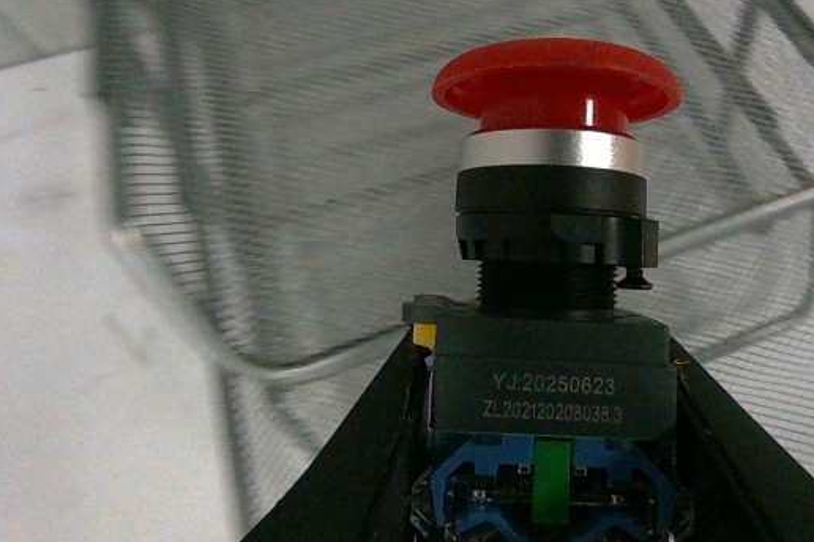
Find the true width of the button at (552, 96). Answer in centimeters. 1.2 cm.
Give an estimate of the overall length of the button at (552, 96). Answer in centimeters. 3.5 cm.
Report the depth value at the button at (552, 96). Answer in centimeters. 8.5 cm.
